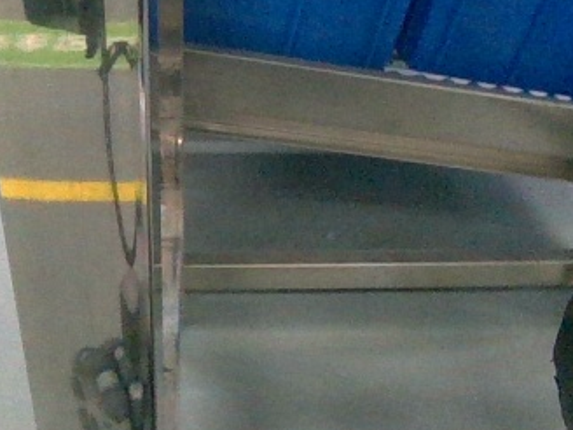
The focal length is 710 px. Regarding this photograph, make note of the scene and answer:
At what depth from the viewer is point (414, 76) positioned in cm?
87.4

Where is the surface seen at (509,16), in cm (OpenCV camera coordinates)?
(26.8, -24.2, 87.2)

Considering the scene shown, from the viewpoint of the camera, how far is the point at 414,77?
2.843 ft

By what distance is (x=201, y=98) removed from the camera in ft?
2.670

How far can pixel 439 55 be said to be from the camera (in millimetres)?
887

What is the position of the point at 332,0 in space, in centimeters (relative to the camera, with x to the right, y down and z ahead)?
(5.3, -25.2, 81.8)

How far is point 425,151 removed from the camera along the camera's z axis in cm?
90.6

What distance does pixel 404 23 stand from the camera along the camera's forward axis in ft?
2.938

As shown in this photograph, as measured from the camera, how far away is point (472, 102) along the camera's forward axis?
877mm

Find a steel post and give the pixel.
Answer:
[63, 165]

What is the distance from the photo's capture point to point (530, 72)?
0.926 metres
